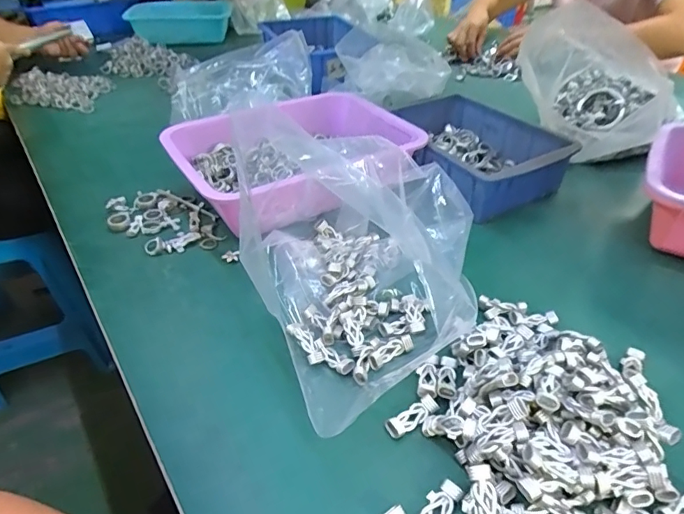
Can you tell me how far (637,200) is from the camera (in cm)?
61.8

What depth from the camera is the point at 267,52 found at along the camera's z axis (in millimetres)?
884

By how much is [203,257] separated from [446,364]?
0.962 feet

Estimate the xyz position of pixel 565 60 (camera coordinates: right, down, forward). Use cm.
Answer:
(34.6, -30.4, 71.6)

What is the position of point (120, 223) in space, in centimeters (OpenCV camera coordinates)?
(-26.8, -4.0, 56.0)

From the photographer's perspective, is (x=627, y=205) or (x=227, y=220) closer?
(x=227, y=220)

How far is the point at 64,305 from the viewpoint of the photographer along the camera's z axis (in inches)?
43.67

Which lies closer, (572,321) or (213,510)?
(213,510)

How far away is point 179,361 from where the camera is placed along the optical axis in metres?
0.41

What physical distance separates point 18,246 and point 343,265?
816 millimetres

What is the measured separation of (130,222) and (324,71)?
1.749 ft

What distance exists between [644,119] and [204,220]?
552 millimetres

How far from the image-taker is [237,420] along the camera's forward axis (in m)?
0.37

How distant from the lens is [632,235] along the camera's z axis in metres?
0.56

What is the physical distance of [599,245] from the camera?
21.62 inches

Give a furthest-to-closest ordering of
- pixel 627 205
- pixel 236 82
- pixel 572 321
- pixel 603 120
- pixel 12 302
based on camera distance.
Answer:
pixel 12 302
pixel 236 82
pixel 603 120
pixel 627 205
pixel 572 321

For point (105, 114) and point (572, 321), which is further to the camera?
point (105, 114)

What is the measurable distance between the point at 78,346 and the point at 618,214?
1178mm

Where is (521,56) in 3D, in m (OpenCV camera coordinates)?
(0.240, -0.268, 0.617)

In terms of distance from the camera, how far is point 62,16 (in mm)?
1143

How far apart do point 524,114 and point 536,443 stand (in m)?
0.80

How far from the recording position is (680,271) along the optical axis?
1.669 ft

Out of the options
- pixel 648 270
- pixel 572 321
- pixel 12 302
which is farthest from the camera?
pixel 12 302
